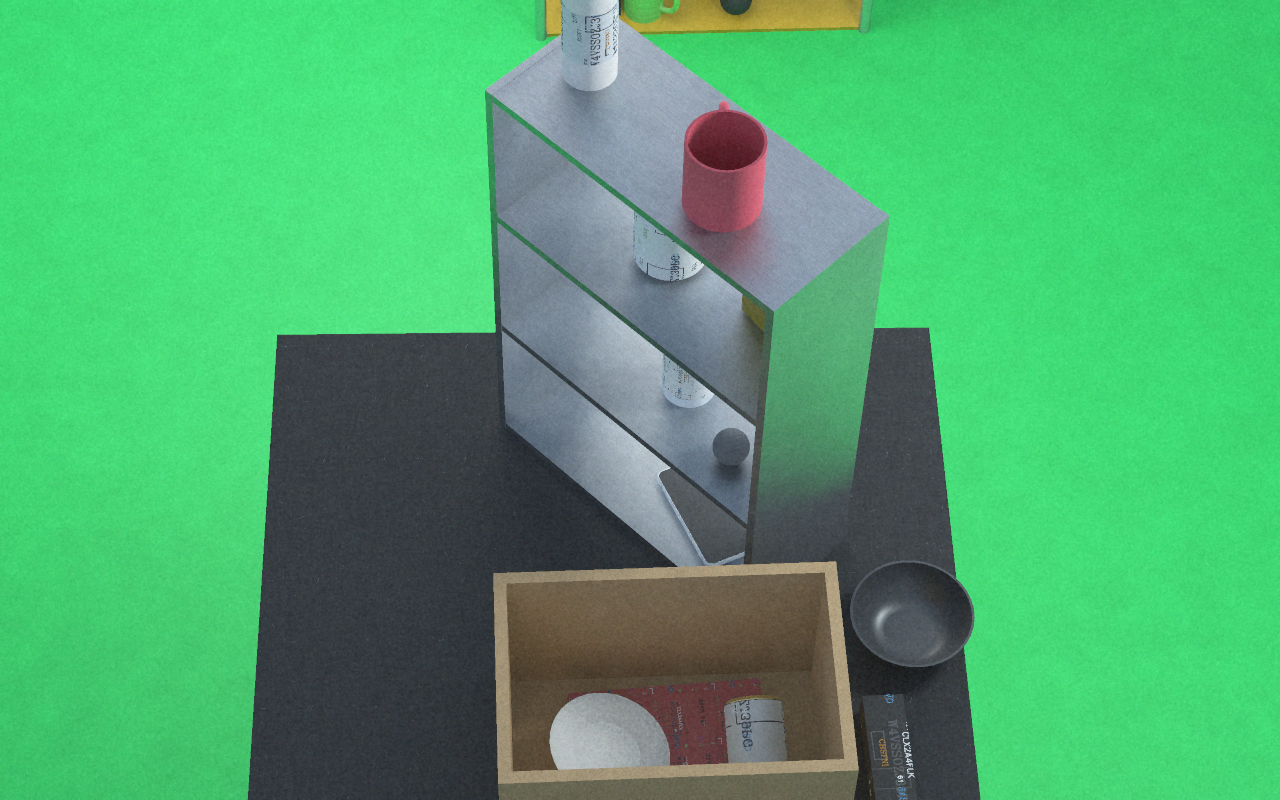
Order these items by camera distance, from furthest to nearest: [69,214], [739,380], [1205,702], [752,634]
[69,214] → [1205,702] → [752,634] → [739,380]

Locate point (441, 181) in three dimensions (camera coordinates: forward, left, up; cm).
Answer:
(460.5, 33.3, 36.6)

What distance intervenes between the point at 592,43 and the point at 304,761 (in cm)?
89.7

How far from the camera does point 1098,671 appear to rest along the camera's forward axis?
407.5cm

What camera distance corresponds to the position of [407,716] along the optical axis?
10.413 feet

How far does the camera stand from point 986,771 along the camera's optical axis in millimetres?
3975

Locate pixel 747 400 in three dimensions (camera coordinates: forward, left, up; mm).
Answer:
(2933, -115, -1)

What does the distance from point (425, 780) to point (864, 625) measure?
21.51 inches

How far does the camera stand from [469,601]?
10.713 feet

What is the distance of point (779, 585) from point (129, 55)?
215.2cm

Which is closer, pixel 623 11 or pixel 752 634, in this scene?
pixel 752 634

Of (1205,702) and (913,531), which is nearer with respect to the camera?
(913,531)

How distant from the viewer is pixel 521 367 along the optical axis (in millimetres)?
3344

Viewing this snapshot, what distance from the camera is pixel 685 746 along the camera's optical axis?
123.07 inches

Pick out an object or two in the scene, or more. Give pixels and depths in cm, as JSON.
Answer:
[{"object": "plate", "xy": [606, 734], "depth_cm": 311.5}, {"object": "ball", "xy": [731, 446], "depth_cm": 309.6}]

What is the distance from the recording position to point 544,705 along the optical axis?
318.2cm

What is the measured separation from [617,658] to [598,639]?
50 mm

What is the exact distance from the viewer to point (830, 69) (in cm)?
476.6
